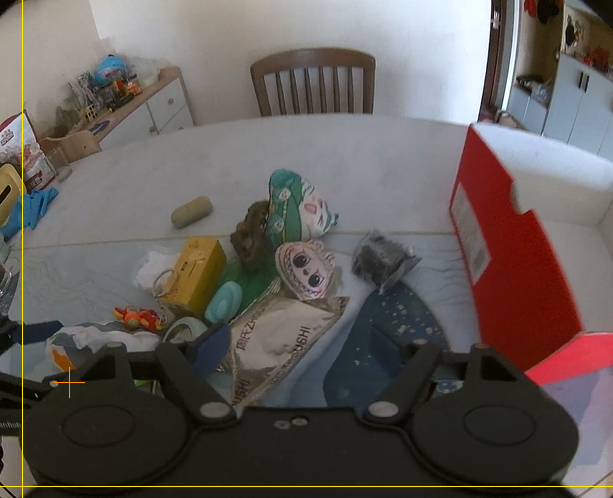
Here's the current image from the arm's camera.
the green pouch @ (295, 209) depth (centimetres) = 24.1
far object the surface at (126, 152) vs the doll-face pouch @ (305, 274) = surface at (126, 152)
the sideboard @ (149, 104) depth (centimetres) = 66.4
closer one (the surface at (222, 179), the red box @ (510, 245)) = red box @ (510, 245)
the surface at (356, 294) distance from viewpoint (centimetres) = 22.7
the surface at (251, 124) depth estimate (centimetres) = 44.1
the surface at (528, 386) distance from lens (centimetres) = 5.3
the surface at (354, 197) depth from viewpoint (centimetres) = 29.9
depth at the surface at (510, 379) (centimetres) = 6.2
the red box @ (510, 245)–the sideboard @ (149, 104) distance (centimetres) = 90.0
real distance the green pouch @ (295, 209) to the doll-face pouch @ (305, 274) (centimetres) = 6.1
